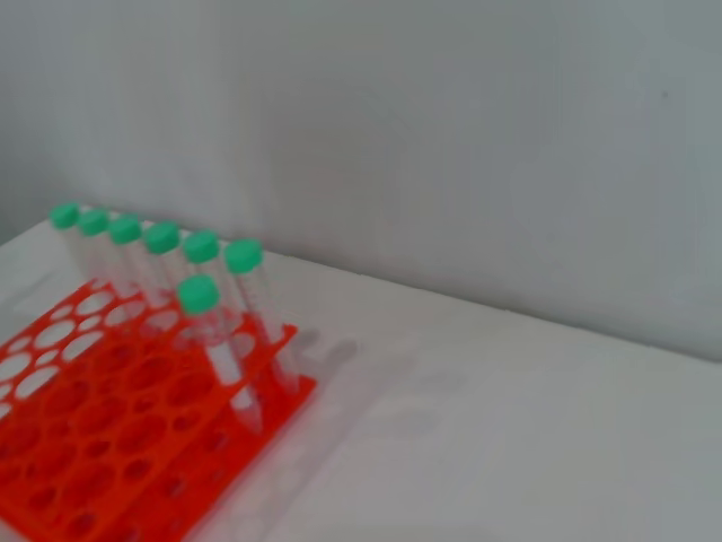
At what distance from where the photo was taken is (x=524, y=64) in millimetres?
407

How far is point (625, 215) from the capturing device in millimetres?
423

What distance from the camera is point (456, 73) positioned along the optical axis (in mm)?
436

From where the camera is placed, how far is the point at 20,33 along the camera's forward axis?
0.708 m

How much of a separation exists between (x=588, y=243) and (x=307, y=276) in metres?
0.249

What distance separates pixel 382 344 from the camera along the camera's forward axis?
0.499 metres

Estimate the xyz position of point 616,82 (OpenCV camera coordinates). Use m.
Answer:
(0.138, -0.106, 0.383)

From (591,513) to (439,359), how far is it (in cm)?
14.9

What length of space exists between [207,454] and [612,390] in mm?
250

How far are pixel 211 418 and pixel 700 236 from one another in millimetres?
302

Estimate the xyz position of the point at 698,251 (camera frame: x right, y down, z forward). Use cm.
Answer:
(19.6, -1.3, 40.9)

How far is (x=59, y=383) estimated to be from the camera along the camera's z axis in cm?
45.2

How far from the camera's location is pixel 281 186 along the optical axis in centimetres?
60.3

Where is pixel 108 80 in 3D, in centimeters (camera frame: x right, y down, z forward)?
(-25.1, -18.6, 66.6)

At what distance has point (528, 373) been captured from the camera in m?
0.445

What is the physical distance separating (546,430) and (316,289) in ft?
0.798

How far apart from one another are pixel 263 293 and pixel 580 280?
0.217 m

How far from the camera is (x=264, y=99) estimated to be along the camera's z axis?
553 mm
